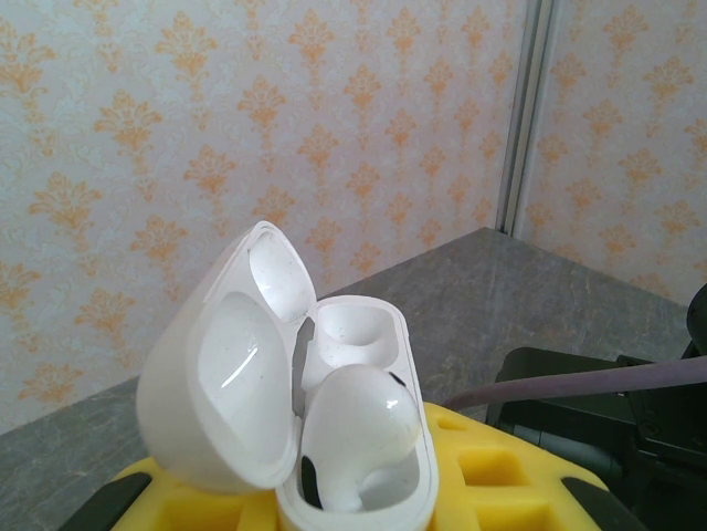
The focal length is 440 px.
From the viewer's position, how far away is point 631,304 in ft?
2.016

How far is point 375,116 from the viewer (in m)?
0.587

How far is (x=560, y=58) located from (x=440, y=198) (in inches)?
11.46

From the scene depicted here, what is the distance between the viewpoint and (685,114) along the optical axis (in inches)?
23.16

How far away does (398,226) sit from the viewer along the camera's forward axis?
27.49 inches

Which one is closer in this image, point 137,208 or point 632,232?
point 137,208

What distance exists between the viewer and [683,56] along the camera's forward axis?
0.570 m

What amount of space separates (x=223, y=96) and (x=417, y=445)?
468mm

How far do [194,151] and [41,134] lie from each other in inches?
5.33

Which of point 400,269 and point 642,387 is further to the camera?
point 400,269

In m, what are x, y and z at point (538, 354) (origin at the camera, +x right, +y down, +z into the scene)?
(0.090, 0.041, 0.204)

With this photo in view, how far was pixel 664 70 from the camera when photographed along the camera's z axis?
59.1cm

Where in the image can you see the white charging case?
(414, 376)

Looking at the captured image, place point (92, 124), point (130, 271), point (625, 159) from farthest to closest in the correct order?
point (625, 159)
point (130, 271)
point (92, 124)

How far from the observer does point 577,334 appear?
562mm

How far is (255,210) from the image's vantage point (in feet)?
1.746

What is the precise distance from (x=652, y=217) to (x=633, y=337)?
22.4 cm

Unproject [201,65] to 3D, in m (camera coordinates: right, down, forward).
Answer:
(-0.147, -0.201, 0.432)
